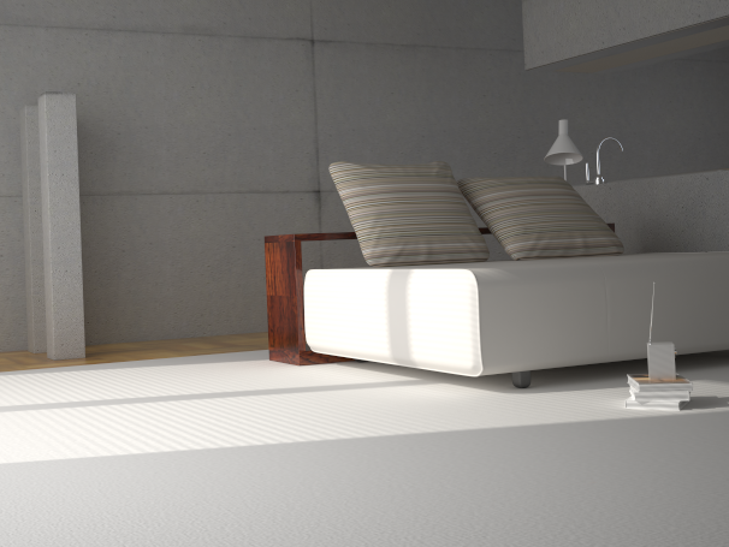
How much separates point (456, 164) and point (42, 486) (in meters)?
6.63

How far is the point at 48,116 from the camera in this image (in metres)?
6.51

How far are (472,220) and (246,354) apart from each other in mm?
1633

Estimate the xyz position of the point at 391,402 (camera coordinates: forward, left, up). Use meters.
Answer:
(4.34, -0.11, -0.52)

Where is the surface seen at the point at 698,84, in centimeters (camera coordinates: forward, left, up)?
(1054, -323, 184)

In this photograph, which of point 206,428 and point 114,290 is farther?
point 114,290

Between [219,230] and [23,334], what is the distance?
1670mm

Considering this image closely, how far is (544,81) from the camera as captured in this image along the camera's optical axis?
9.63 meters

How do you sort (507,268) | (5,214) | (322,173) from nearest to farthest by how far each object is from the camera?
(507,268), (5,214), (322,173)

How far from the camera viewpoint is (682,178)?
7078 mm

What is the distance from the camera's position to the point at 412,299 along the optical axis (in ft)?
15.7

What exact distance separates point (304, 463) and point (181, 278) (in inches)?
195

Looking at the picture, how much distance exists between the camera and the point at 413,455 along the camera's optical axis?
324 cm

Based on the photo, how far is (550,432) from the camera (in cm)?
356

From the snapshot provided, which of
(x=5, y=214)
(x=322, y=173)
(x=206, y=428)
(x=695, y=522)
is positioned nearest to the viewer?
(x=695, y=522)

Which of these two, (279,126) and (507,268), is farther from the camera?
(279,126)

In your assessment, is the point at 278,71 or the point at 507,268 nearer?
the point at 507,268

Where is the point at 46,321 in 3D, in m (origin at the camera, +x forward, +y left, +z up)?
(6.69, 2.04, -0.31)

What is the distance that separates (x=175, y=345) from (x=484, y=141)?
349cm

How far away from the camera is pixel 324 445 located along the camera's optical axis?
344cm

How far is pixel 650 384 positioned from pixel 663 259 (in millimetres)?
1212

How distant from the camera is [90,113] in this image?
7597 mm

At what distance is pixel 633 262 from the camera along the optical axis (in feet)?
16.0
